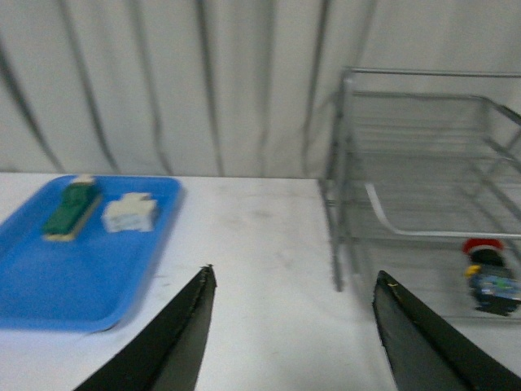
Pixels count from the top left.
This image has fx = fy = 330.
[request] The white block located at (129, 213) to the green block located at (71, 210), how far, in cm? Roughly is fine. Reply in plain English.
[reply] The distance of the white block located at (129, 213) from the green block located at (71, 210) is about 11cm.
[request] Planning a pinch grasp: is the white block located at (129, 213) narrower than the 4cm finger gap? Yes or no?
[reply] no
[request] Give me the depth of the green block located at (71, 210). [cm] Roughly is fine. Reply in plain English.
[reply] The estimated depth of the green block located at (71, 210) from the camera is 56cm.
